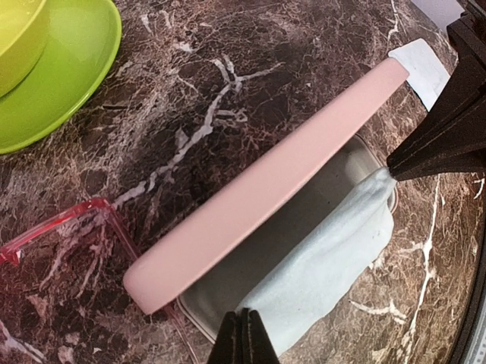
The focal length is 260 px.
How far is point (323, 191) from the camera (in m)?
0.172
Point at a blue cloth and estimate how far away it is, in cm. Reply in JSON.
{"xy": [326, 265], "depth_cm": 12.7}
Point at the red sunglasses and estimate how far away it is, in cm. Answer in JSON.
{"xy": [53, 225], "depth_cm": 12.6}
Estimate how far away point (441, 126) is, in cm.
10.1
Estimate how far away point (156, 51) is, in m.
0.166
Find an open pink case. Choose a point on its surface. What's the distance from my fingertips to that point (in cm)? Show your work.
Where the fingertips would meet: pixel (242, 320), depth ~ 9.2 cm
Open pink case: pixel (266, 189), depth ~ 7.5 cm
Forward = object depth - fingertip depth = 7.5 - 9.2 = -1.7 cm
Right of the fingertips ~ 0.6 cm
Down from the fingertips ~ -5.2 cm
Total distance = sqrt(forward**2 + right**2 + down**2) = sqrt((-1.7)**2 + 0.6**2 + (-5.2)**2) = 5.5 cm
